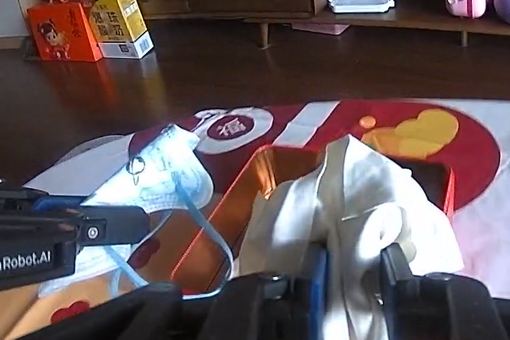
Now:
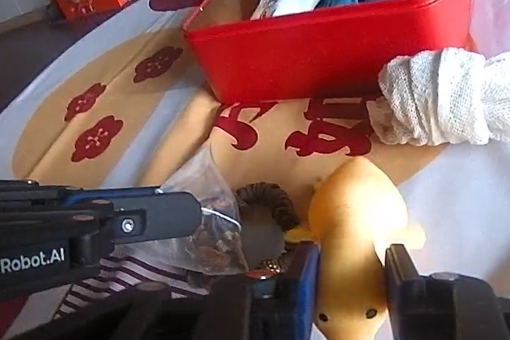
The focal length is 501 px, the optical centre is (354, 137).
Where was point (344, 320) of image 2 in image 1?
out of view
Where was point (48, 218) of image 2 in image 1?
on the gripper
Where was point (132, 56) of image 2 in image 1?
hidden
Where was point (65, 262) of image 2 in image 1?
on the gripper
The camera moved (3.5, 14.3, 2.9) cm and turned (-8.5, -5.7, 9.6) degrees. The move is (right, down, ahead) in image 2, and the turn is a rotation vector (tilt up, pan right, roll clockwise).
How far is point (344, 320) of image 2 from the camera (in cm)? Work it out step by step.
Match in image 1: out of view, so can't triangulate
Depth by eye ~ 12.9 cm
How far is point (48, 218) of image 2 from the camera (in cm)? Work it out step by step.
Match in image 1: it moves with the camera, so can't triangulate
Depth by eye ~ 11.9 cm
